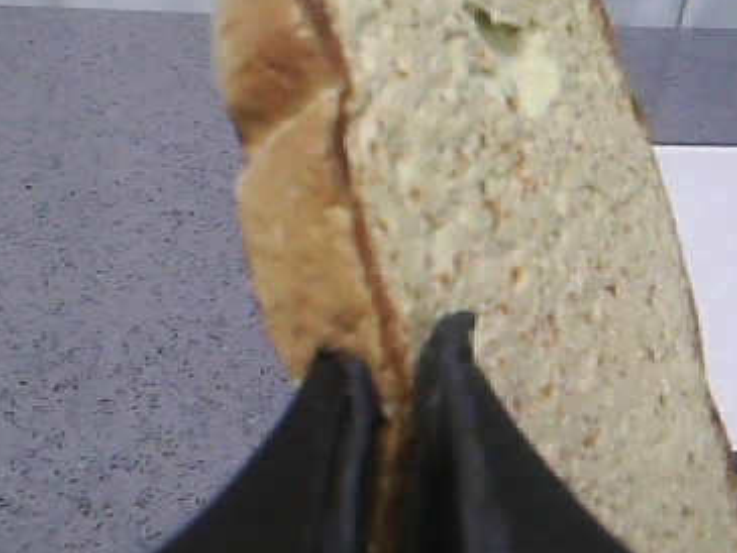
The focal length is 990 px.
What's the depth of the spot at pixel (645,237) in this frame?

approximately 16.5 cm

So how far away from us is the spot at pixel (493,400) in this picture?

approximately 10.3 cm

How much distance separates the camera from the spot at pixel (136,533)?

approximately 36.4 cm

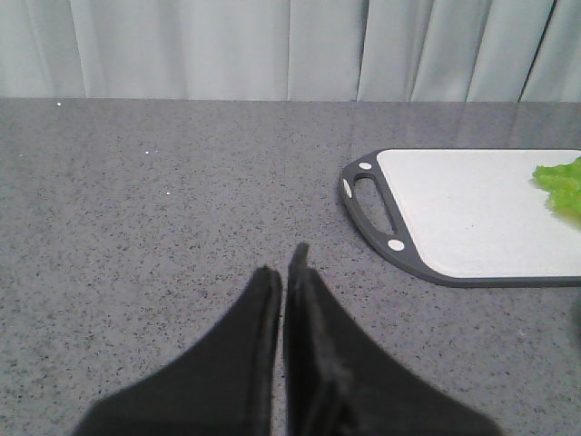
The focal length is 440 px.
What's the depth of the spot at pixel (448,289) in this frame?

approximately 37.9 cm

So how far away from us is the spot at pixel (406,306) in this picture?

approximately 36.1 cm

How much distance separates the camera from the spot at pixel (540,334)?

approximately 34.3 cm

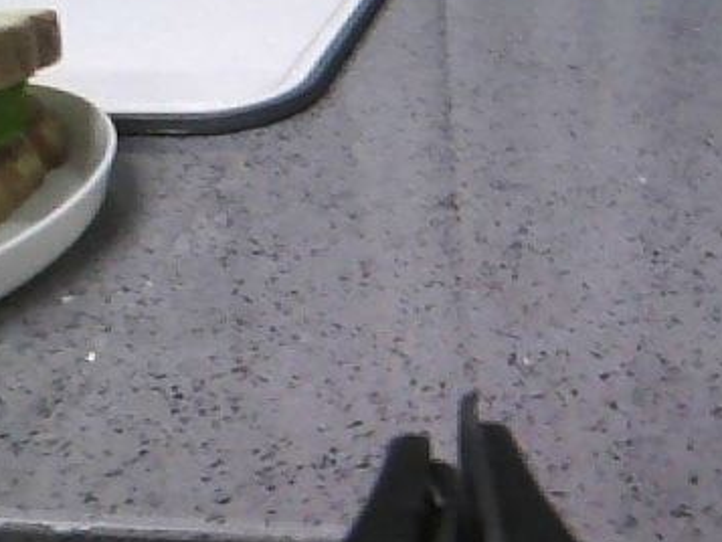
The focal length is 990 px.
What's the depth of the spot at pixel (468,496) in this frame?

approximately 9.7 cm

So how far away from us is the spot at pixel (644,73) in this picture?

approximately 41.1 cm

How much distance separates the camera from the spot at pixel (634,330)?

approximately 25.9 cm

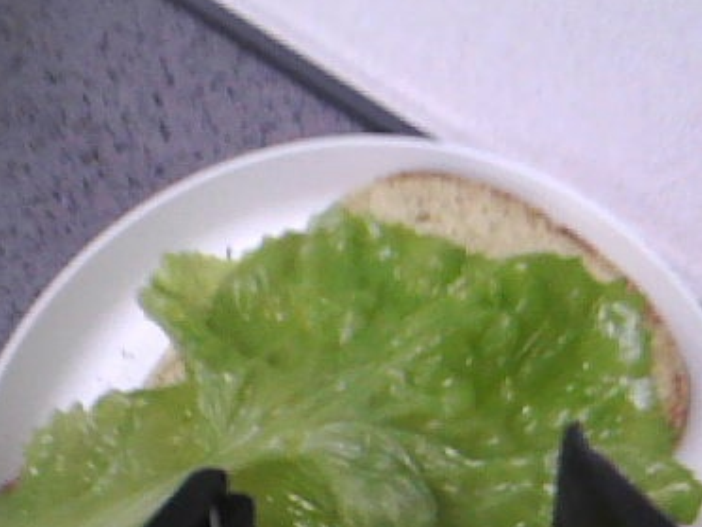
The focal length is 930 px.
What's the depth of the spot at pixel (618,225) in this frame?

approximately 22.8 cm

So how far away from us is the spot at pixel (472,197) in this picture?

approximately 24.2 cm

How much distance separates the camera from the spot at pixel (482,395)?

approximately 19.3 cm

